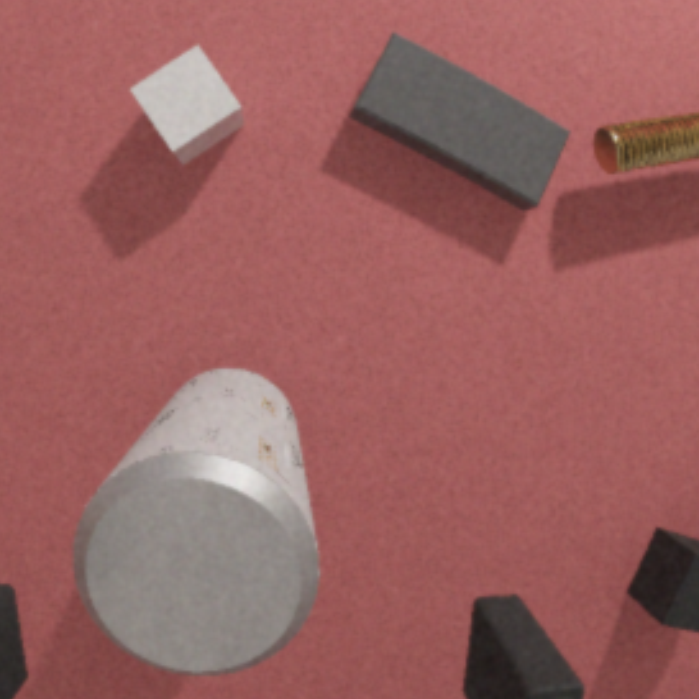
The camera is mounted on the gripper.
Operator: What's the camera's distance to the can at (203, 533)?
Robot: 13cm
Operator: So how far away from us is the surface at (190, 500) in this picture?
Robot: 13cm
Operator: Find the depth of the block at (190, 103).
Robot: 22cm
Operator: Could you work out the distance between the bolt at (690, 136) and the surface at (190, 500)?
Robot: 23cm
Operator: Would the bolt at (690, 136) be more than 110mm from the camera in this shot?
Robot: yes
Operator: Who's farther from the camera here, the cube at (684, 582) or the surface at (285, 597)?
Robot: the cube at (684, 582)
